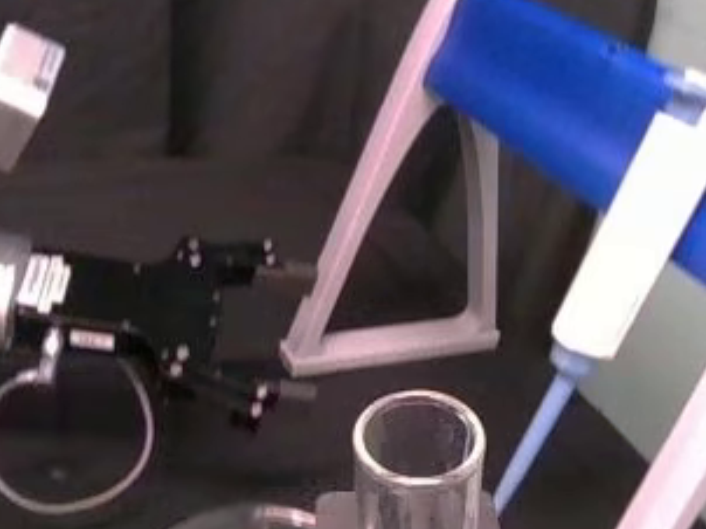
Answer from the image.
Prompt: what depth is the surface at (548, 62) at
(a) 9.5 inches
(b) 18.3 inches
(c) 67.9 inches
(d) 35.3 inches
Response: (b)

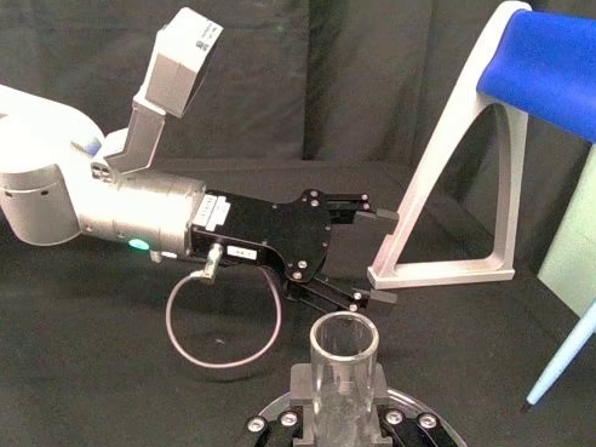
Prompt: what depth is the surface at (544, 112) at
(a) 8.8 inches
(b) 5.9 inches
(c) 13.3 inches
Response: (c)

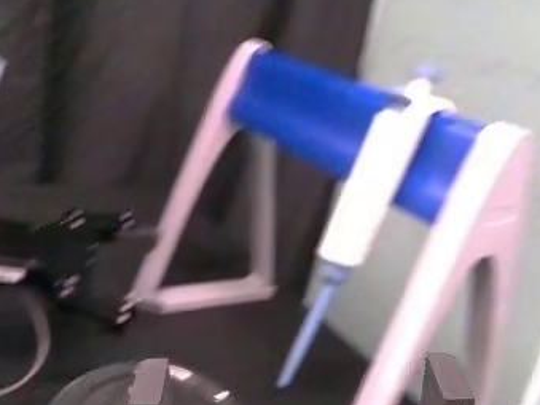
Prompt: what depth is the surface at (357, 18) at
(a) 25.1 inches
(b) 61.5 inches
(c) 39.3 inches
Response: (c)

